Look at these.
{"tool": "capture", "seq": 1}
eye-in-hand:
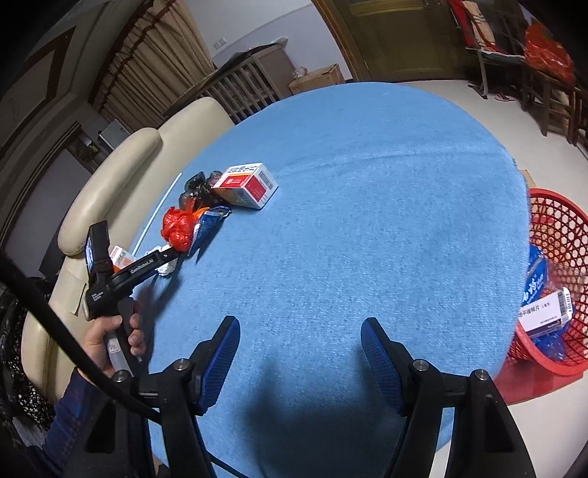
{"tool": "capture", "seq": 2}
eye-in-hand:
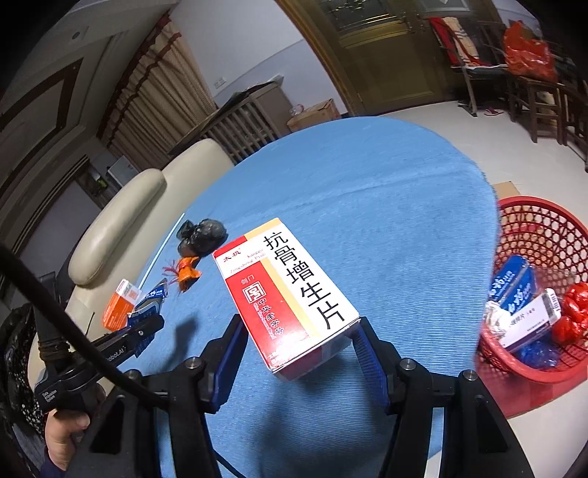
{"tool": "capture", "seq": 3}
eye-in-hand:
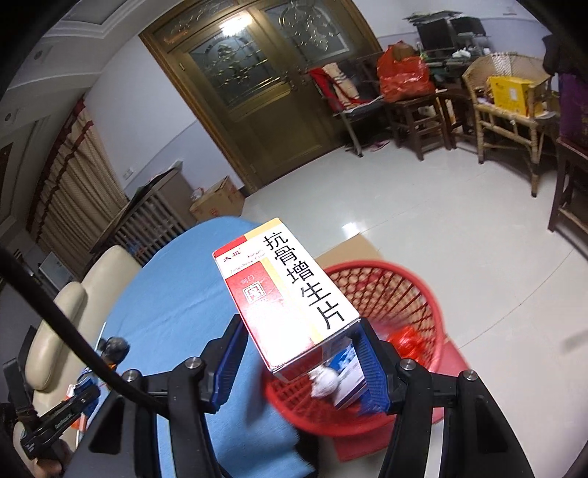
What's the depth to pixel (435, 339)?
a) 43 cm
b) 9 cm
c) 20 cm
c
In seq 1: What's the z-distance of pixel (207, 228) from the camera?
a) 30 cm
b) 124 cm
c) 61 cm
a
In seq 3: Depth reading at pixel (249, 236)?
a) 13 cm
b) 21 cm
a
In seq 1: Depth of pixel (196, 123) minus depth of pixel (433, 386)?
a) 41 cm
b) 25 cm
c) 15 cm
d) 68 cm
d
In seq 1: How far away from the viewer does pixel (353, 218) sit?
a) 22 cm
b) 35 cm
a
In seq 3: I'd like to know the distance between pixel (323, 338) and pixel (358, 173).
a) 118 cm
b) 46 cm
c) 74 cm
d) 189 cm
d
